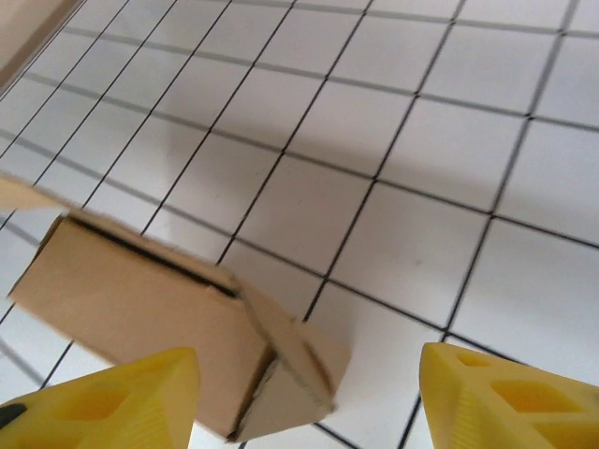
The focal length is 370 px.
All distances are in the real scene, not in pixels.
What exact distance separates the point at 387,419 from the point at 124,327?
18.8 cm

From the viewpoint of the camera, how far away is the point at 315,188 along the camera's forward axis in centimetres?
34.7

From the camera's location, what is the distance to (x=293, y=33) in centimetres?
44.3

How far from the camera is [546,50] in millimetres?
337

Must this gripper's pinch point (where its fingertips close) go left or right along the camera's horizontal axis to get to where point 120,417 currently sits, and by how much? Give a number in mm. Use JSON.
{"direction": "left", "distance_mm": 32}

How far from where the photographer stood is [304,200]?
345 mm

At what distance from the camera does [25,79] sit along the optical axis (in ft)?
1.879

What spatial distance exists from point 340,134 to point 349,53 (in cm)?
10.8

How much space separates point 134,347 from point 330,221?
20.5cm

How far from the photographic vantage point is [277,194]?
35.6cm

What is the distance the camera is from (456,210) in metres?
0.302

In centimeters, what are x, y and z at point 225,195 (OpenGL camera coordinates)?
(-7.5, 3.3, -37.3)

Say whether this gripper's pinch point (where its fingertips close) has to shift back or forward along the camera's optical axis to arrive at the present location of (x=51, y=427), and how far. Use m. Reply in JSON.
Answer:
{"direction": "back", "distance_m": 0.035}

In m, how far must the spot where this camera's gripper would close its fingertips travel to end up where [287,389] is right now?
0.084

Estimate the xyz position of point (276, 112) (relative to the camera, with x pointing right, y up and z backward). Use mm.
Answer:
(-24, 125, -399)

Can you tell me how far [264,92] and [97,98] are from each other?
0.252 meters

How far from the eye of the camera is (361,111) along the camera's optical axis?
368mm

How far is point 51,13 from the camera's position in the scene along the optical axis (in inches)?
26.71

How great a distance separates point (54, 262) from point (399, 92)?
324mm

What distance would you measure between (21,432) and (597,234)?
334 millimetres

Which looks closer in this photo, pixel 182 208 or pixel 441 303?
pixel 441 303

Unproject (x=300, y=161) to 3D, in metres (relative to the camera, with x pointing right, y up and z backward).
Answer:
(0.002, 0.066, -0.364)

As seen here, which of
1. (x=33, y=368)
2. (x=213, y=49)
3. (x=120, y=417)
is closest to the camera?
(x=120, y=417)

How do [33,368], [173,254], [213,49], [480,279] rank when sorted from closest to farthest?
[173,254]
[480,279]
[33,368]
[213,49]

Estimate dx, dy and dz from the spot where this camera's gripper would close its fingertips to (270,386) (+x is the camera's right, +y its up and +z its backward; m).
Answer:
(-0.013, -0.029, -0.055)

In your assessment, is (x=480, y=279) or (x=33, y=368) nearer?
(x=480, y=279)

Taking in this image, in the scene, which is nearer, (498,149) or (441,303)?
(441,303)
